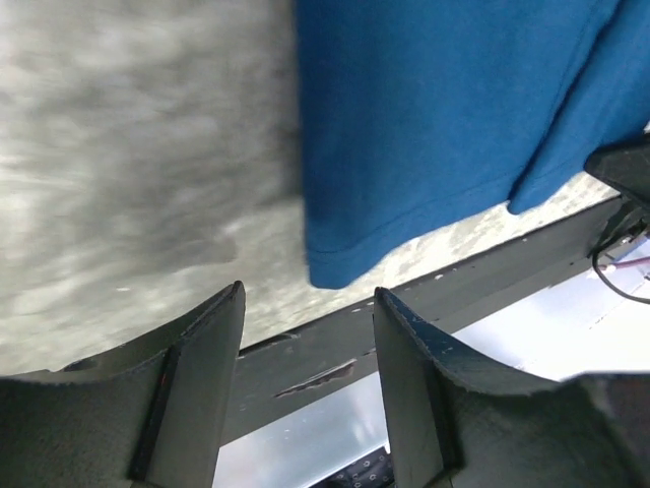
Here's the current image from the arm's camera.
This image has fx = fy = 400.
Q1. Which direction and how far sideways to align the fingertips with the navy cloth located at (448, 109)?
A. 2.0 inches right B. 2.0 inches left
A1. A

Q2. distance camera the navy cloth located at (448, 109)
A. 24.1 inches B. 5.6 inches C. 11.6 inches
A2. B

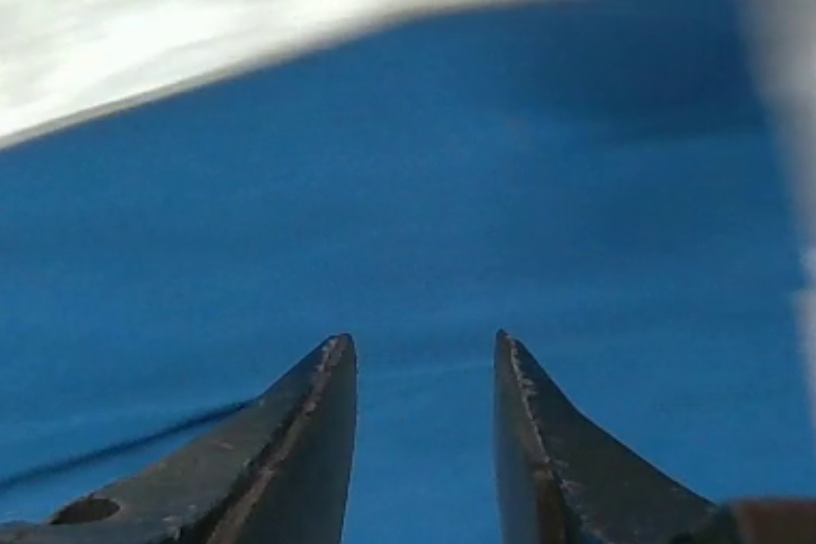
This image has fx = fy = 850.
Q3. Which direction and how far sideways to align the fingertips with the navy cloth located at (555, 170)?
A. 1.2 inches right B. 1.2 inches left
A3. A

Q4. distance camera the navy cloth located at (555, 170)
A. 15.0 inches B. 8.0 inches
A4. B

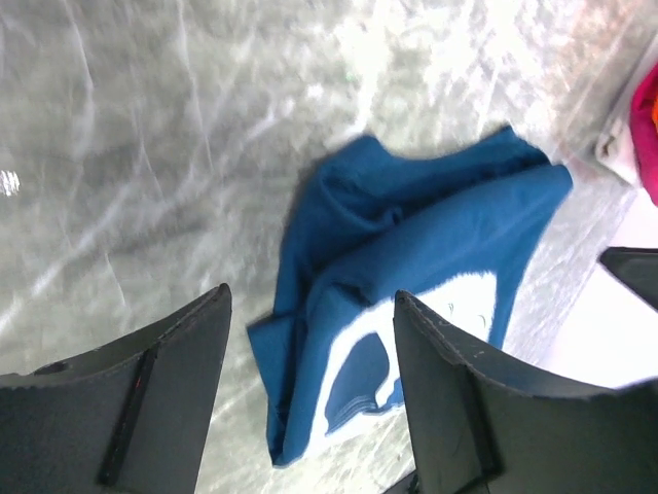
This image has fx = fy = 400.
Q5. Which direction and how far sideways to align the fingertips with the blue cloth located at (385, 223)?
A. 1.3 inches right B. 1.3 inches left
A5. A

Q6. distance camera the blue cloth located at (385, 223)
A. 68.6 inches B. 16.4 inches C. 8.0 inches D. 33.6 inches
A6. C

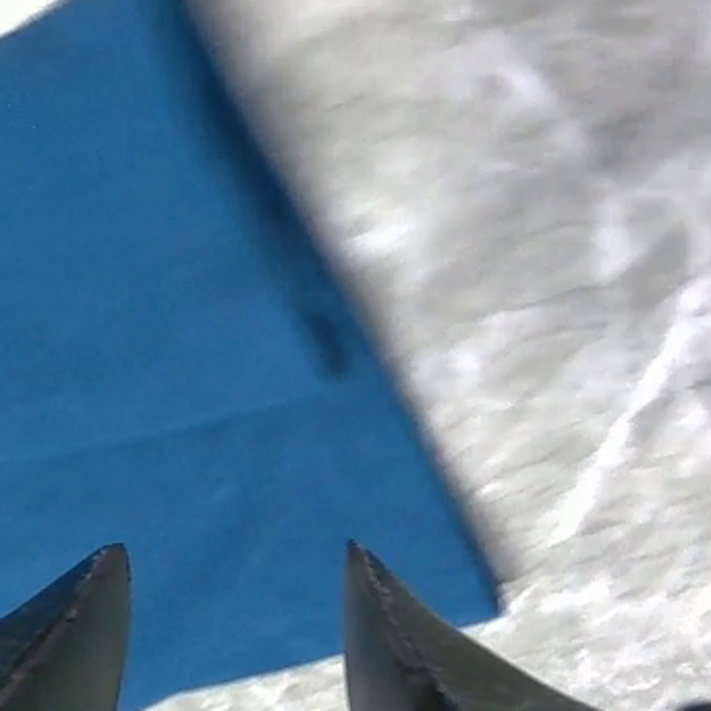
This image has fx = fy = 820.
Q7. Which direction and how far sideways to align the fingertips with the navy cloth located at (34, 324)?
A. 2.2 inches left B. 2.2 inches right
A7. A

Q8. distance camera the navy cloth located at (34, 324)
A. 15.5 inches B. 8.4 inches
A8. B

